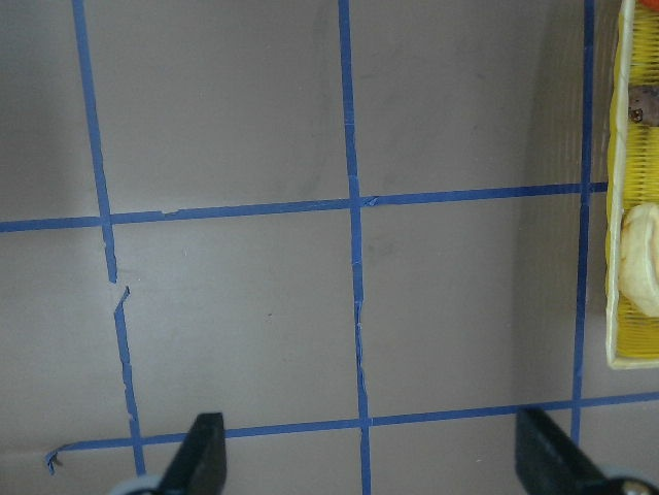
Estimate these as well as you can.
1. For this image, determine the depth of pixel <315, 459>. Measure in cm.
53.0 cm from the camera.
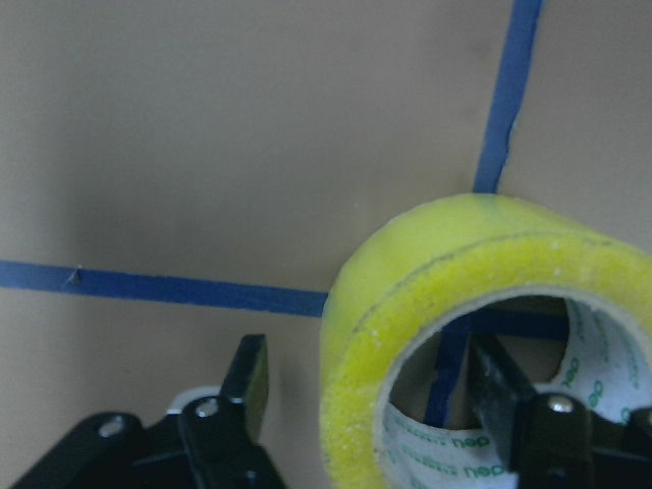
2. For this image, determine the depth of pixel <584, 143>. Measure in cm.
15.9 cm from the camera.
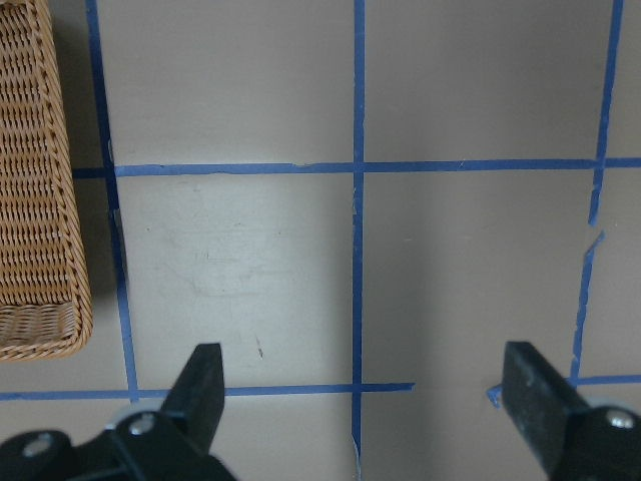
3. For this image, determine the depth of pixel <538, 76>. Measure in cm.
44.2 cm from the camera.
